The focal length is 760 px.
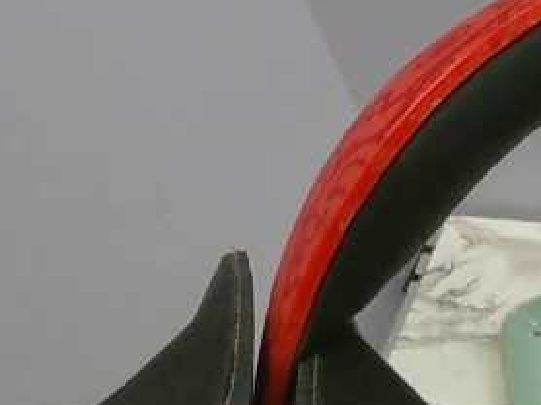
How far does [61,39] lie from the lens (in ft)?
1.223

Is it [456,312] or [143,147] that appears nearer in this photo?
[143,147]

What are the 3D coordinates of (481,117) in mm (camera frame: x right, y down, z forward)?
(27, -11, 97)

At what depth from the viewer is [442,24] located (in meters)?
0.496

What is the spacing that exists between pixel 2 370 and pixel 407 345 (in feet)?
1.027

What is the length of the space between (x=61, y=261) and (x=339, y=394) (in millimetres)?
313

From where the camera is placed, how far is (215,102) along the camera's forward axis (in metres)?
0.462

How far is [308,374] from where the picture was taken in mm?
93

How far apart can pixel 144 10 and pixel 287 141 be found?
0.484ft

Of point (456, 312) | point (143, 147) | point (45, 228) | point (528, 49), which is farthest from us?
point (456, 312)

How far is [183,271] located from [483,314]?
0.794 feet

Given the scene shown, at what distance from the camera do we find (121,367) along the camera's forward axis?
1.357ft

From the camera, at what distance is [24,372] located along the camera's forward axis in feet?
1.203

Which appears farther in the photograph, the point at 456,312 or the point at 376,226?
the point at 456,312

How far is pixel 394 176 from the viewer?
0.097m

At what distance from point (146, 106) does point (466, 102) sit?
33.7 cm

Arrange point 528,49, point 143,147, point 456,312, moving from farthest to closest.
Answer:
point 456,312 → point 143,147 → point 528,49

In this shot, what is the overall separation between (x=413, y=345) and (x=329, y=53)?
0.227m

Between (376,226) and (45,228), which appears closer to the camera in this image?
(376,226)

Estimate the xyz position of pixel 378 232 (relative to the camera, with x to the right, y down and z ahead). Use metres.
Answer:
(0.014, 0.004, 0.100)

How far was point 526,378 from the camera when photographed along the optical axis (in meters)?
0.492

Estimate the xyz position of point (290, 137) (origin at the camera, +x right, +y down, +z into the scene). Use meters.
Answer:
(0.015, -0.045, 0.524)

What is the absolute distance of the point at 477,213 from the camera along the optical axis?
63.1cm
